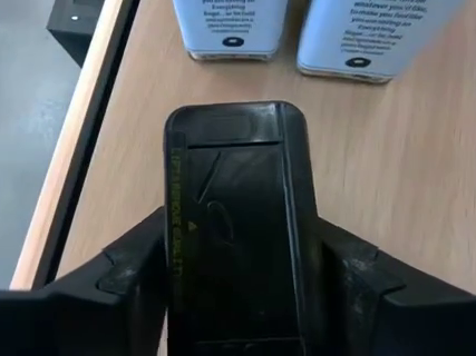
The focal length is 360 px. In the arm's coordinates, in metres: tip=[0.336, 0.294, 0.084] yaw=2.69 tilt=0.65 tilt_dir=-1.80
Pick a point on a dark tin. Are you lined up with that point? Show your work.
Dark tin: at (235, 217)
Going straight down, the gripper lands at: (230, 221)
Gap right in the image ≈ 0.004 m
Gap up in the image ≈ -0.003 m
Image right, in the arm's axes = (cos(yaw), sin(yaw)) = (cos(2.69), sin(2.69)) = (-0.900, 0.436)
Image up, in the arm's axes = (-sin(yaw), cos(yaw)) = (-0.436, -0.900)
Move = gap right · image right + gap up · image up = 0.004 · (-0.900, 0.436) + (-0.003) · (-0.436, -0.900) = (-0.002, 0.004) m
Goal = tip + move = (0.336, 0.294) + (-0.002, 0.004) = (0.334, 0.298) m
Distance to move = √((-0.002)² + 0.004²) = 0.004 m
Lined up (within 0.02 m)? 0.004 < 0.02, so yes
